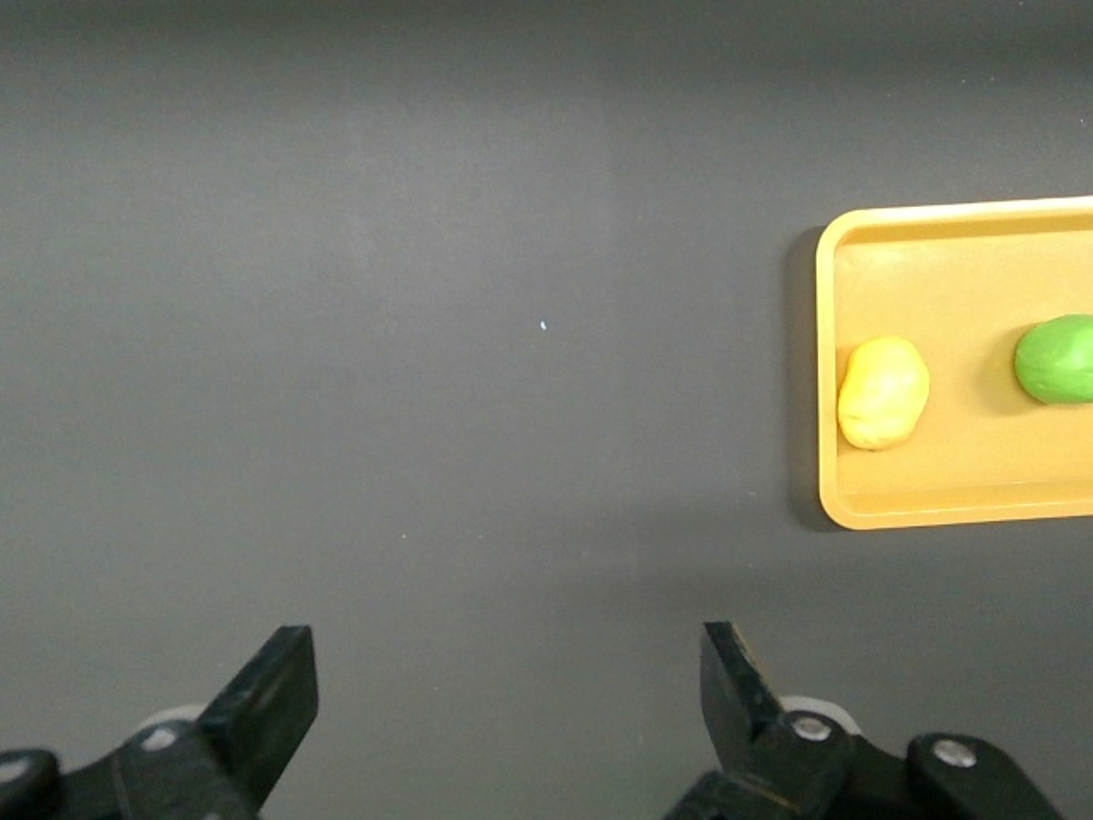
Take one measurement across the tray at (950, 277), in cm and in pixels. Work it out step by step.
Actual size ≈ 26.1 cm
Opposite edges: (954, 205), (957, 521)
Size in pixels = √((957 - 954)² + (521 - 205)²) = 316 px
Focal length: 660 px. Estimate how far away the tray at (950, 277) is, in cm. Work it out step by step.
Distance = focal length · actual size / size in pixels = 660 · 26.1 / 316 = 54.5 cm
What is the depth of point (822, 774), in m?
0.094
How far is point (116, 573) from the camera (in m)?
0.583
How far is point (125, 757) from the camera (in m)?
0.101
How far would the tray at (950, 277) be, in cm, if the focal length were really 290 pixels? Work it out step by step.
Distance = focal length · actual size / size in pixels = 290 · 26.1 / 316 = 24.0 cm
